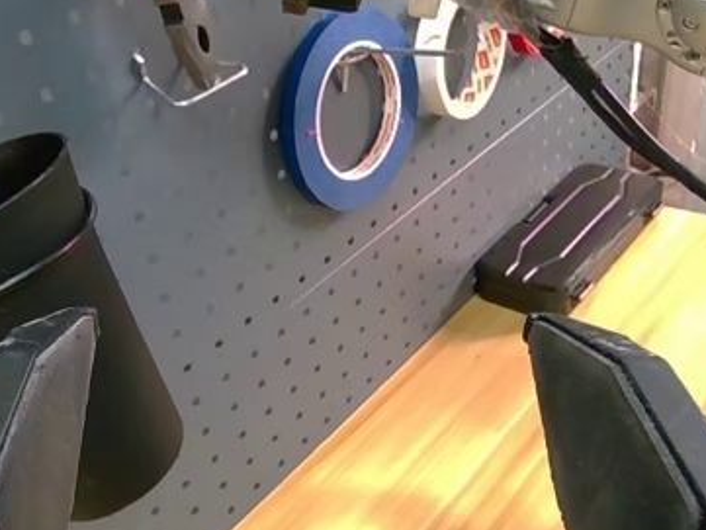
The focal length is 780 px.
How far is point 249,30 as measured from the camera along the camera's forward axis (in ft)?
1.30

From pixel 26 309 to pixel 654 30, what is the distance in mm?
215

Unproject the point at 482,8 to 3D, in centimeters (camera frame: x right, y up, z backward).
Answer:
(4.5, 9.2, -28.7)

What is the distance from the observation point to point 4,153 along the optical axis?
10.46 inches

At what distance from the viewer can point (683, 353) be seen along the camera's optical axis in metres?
0.58

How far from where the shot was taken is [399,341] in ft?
1.94

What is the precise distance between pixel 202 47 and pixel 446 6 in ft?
0.64

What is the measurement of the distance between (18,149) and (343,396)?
336 millimetres

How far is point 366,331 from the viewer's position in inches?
21.72

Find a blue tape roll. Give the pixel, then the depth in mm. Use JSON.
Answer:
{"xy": [345, 100], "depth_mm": 470}

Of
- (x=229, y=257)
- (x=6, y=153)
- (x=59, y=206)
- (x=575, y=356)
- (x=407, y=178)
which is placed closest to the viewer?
(x=575, y=356)

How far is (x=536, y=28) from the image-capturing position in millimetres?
284

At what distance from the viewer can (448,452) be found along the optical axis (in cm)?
52.7

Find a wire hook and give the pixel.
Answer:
(188, 79)

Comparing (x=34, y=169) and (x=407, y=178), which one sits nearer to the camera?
(x=34, y=169)

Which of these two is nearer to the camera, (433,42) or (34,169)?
(34,169)

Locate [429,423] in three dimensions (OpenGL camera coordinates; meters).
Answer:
(0.052, -0.112, -0.553)

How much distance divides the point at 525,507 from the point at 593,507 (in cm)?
40.3

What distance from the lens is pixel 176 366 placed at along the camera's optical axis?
415mm
